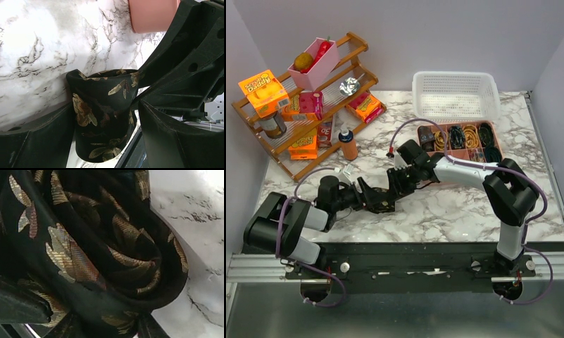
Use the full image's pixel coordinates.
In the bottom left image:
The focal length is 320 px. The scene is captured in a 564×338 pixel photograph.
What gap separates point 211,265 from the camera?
151 millimetres

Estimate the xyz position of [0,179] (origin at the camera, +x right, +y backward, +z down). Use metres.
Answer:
(-0.060, -0.177, -0.040)

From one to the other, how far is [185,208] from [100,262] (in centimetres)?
5.4

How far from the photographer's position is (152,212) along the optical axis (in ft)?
0.495

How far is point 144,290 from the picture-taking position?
0.414 ft

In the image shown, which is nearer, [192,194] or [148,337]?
[148,337]

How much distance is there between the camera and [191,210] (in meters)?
0.148

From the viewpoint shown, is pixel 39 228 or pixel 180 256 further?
pixel 180 256

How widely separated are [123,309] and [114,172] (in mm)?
66

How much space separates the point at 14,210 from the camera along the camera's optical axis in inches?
4.92

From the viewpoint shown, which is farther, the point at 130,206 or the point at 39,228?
the point at 130,206

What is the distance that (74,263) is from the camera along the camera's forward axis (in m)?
0.114

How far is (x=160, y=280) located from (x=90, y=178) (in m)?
0.052

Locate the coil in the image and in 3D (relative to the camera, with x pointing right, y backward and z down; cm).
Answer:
[96, 240], at (-0.6, -11.9, -0.5)

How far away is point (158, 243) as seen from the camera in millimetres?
148

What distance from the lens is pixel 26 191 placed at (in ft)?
0.386

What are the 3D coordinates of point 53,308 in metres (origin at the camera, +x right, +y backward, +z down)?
(-0.025, -0.138, 0.023)
